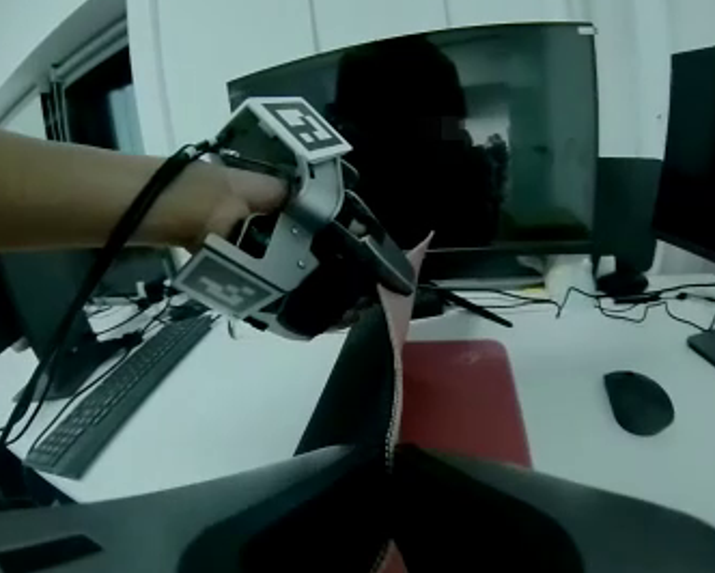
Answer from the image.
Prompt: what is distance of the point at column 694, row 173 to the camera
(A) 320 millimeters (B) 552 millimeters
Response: A

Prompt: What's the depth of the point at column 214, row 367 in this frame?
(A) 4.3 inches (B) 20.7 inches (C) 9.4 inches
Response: B

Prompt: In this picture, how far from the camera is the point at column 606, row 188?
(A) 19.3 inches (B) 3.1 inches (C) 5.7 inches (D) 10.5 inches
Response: A

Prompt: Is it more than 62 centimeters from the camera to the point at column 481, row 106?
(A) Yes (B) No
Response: B

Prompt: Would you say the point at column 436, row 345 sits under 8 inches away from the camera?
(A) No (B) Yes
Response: A

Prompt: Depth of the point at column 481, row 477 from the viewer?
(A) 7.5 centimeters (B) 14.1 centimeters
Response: A

